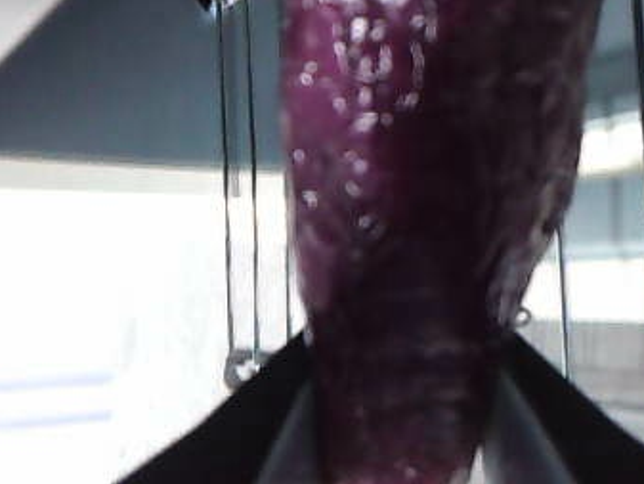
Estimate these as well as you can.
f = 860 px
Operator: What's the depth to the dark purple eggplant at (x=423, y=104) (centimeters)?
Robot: 8 centimeters
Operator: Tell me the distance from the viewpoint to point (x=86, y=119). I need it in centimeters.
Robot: 29 centimeters
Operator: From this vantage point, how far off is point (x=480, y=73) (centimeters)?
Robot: 8 centimeters
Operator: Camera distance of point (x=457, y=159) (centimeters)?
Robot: 8 centimeters
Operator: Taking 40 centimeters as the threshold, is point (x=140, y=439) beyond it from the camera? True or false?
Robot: true
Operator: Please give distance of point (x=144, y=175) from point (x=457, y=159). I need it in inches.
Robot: 9 inches
